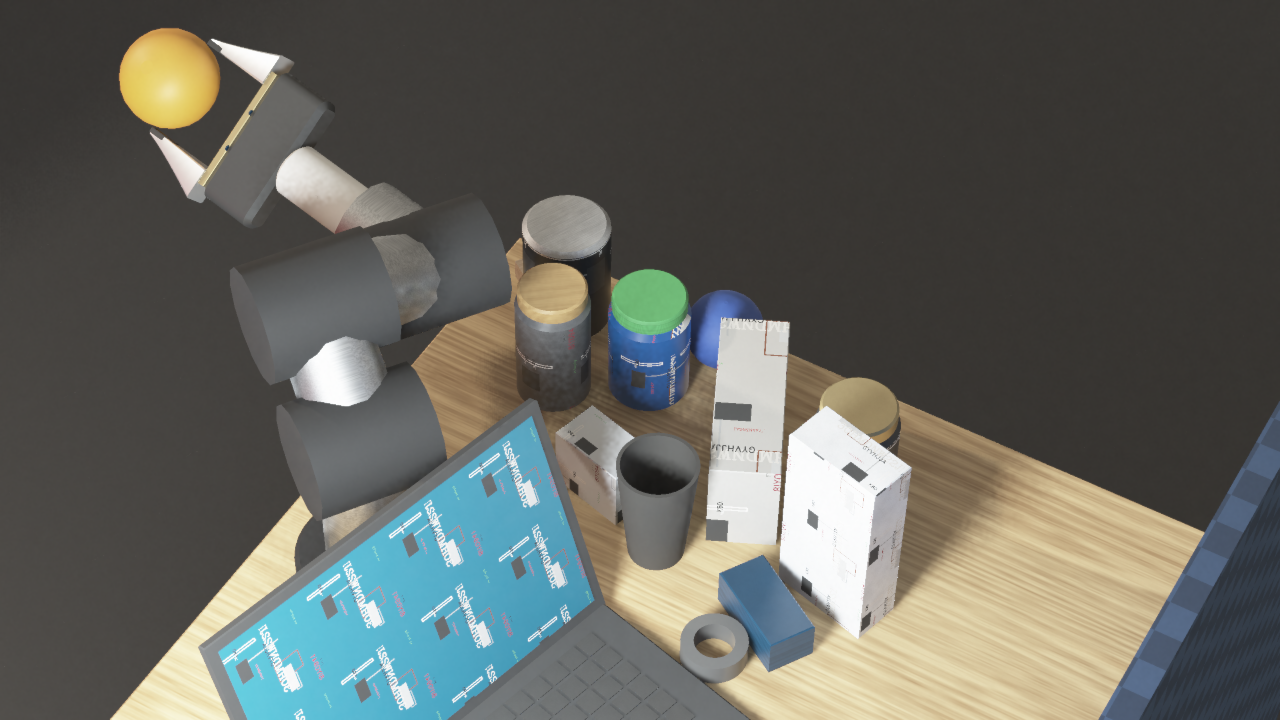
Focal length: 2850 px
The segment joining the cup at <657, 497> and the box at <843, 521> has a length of 0.5 feet.
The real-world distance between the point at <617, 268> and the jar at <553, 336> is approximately 4.1 feet.
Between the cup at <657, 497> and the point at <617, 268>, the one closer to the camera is the cup at <657, 497>.
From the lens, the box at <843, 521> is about 7.0 feet away.
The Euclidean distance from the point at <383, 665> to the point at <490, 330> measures 1.4 feet.
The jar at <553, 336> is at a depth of 7.5 feet.
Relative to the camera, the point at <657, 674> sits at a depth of 7.1 feet.
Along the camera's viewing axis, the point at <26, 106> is 12.2 feet out.
